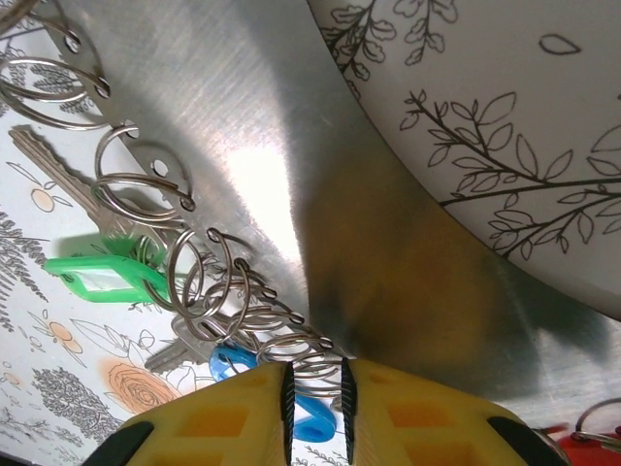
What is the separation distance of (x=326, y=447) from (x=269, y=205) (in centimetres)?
9.4

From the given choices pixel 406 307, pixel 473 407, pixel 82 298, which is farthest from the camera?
pixel 82 298

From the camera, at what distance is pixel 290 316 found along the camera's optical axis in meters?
0.103

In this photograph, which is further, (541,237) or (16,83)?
(16,83)

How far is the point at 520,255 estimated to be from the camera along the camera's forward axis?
7.3 centimetres

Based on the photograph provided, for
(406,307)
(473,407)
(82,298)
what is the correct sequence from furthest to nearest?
(82,298), (406,307), (473,407)

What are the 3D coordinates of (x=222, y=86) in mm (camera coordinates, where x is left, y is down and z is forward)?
(18, -29, 76)

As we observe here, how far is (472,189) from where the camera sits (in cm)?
7.0

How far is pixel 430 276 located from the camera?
8.2cm

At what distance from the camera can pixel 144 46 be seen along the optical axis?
3.02 inches

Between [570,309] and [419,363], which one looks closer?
[570,309]

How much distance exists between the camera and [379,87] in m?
0.066

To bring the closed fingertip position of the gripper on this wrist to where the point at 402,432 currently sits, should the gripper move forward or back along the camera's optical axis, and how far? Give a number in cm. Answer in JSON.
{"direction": "back", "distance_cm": 3.4}

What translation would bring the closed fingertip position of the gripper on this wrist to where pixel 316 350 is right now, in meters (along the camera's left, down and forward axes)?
(0.000, -0.002, 0.013)

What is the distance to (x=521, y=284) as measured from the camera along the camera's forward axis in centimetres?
7.6

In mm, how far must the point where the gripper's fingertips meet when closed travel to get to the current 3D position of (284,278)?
26

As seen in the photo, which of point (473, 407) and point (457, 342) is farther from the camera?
point (457, 342)

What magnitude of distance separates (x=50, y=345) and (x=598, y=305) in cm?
19.4

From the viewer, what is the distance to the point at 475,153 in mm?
67

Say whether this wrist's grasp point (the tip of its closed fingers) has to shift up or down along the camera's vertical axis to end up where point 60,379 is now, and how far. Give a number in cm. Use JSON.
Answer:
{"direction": "down", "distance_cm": 3.4}

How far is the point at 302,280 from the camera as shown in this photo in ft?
0.312

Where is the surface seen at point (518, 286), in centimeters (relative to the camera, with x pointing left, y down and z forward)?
(-4.2, 1.1, 7.7)

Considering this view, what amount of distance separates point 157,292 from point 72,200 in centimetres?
3.6

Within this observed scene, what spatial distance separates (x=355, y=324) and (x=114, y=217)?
0.238 feet

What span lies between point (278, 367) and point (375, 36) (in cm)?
6.8

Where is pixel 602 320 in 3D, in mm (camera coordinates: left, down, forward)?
(-58, 18, 75)

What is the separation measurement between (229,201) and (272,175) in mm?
14
